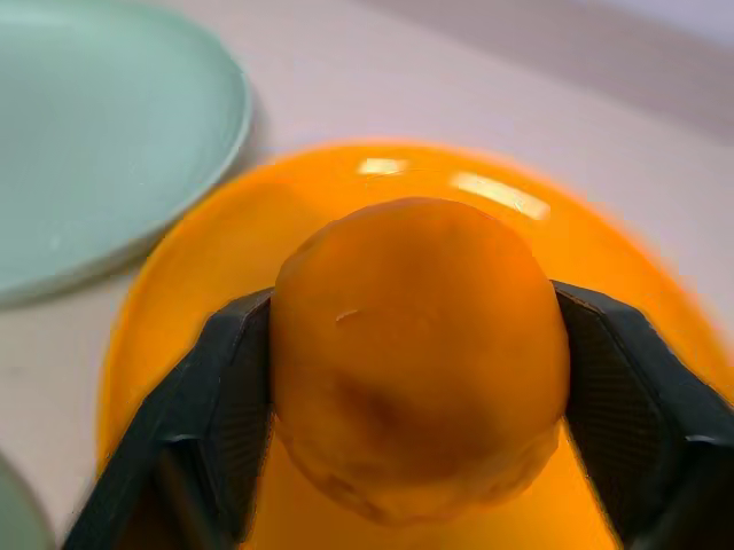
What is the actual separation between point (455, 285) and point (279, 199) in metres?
0.123

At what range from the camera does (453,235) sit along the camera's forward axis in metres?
0.082

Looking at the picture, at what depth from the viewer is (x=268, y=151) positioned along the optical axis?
218 mm

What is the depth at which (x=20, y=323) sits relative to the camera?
5.58 inches

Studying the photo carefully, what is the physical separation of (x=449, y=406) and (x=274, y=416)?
0.034 metres

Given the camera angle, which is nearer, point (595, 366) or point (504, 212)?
point (595, 366)

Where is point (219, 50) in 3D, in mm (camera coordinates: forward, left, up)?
(233, 73, 115)

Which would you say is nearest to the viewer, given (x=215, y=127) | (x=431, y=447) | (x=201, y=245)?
(x=431, y=447)

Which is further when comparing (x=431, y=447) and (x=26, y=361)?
(x=26, y=361)

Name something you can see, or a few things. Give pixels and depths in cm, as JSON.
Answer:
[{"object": "orange fruit", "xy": [418, 356], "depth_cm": 7.3}]

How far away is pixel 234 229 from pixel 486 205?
4.35 inches

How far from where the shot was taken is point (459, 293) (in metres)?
0.076

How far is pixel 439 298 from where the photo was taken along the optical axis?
0.076 meters

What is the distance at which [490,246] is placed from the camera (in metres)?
0.082

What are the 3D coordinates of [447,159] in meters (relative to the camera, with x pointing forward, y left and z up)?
(0.206, -0.040, 0.052)

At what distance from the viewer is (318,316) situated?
7.8 centimetres

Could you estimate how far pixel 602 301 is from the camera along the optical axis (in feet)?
0.261

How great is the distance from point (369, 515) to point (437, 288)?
0.045 metres
